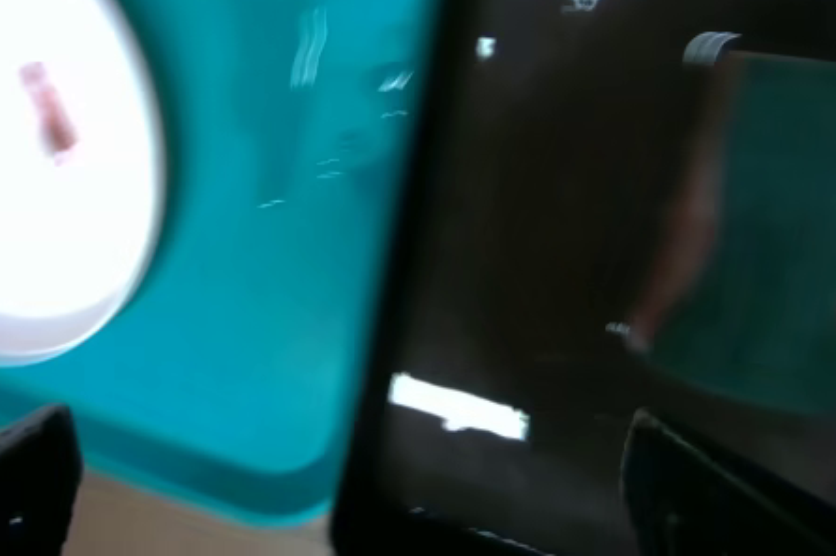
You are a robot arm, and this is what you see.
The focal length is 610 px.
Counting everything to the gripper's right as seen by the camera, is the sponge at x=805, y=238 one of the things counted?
yes
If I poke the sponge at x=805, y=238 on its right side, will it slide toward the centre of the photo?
yes
